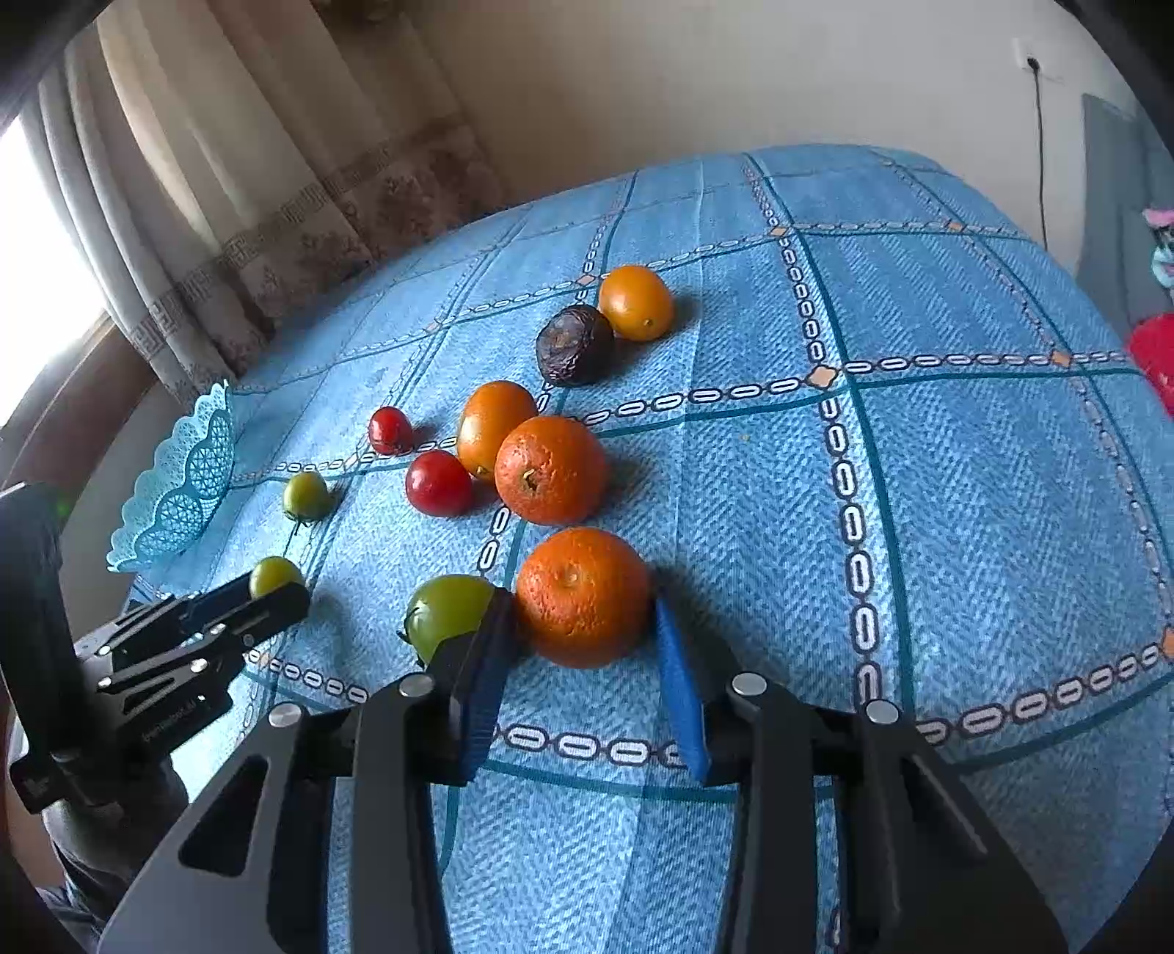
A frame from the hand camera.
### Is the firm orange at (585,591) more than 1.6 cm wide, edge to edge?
yes

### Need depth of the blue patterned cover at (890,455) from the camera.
approx. 12.2 cm

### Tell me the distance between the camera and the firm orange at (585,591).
approx. 11.0 cm

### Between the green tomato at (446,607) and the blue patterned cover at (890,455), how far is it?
approx. 14.6 cm

